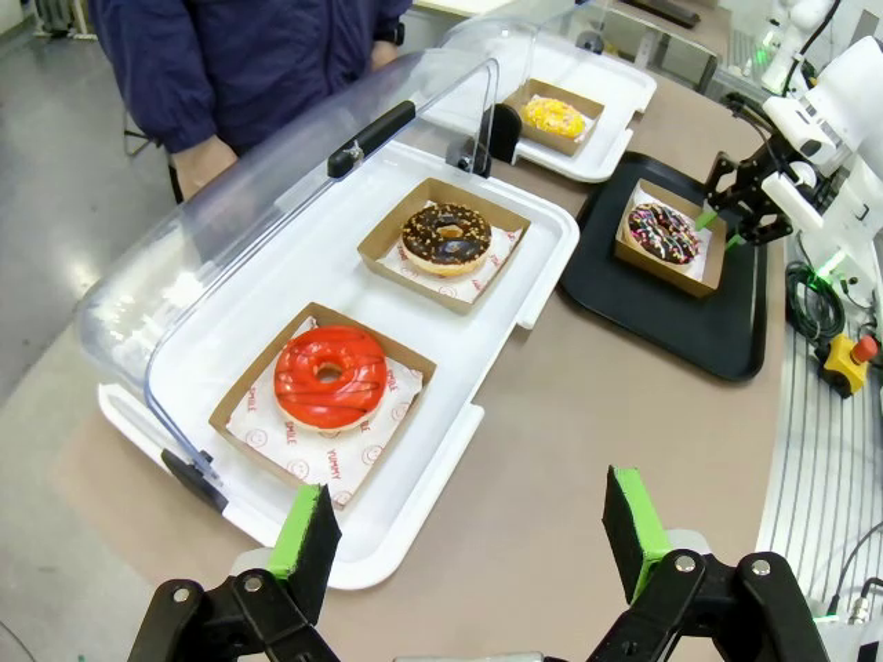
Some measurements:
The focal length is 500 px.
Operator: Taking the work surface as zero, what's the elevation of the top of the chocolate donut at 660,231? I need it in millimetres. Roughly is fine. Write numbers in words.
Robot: Forty-two millimetres
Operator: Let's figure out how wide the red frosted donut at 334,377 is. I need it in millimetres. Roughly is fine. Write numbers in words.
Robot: Ninety millimetres
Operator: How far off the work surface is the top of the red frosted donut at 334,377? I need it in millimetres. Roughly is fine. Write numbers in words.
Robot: Forty-three millimetres
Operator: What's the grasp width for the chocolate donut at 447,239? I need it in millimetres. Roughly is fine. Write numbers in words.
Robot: Eighty-nine millimetres
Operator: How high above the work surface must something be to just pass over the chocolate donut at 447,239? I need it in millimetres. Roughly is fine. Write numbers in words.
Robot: Thirty-four millimetres
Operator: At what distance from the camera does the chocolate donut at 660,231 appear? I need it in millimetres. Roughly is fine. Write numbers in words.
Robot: Five hundred thirty-three millimetres
